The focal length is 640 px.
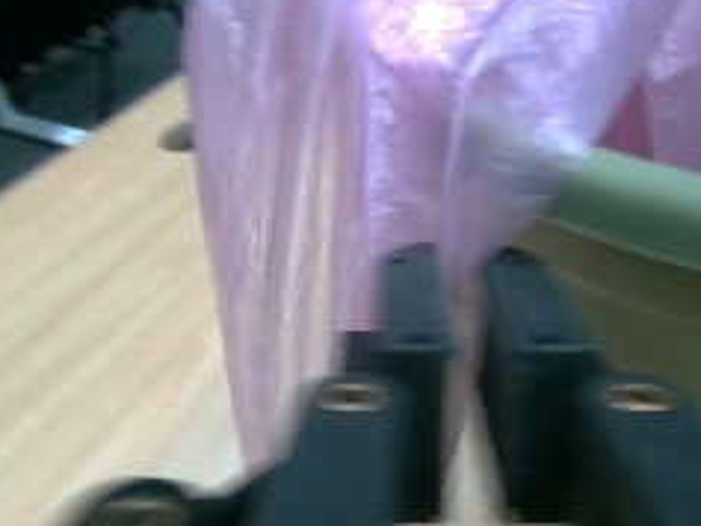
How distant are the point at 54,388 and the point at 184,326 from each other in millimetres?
71

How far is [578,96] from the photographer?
107 millimetres

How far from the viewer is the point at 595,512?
0.227 feet

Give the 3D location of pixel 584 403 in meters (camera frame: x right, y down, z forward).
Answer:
(0.027, 0.016, 0.072)

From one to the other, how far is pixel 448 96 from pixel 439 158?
1.1cm

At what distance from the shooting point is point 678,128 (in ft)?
0.56

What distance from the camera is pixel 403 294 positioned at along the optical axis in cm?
9.5

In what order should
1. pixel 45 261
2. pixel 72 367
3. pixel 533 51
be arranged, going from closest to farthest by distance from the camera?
pixel 533 51
pixel 72 367
pixel 45 261

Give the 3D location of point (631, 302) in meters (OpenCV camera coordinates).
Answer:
(0.053, 0.008, 0.117)

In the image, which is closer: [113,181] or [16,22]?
[113,181]

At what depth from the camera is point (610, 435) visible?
0.07 m

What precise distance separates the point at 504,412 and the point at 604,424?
1.8cm

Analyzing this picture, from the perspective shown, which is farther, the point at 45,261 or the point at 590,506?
the point at 45,261

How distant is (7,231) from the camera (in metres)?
0.46

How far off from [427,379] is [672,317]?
2.25 inches

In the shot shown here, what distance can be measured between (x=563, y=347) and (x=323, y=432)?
3.2 cm

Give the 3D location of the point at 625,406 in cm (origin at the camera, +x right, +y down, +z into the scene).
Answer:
(3.1, 1.6, 6.9)

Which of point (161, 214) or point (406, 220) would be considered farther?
point (161, 214)

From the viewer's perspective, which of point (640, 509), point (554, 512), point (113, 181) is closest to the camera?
point (640, 509)

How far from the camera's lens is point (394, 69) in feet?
0.40

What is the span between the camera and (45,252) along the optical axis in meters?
0.43

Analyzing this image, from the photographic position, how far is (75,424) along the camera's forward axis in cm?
32.3

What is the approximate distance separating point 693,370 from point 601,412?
6.4 cm
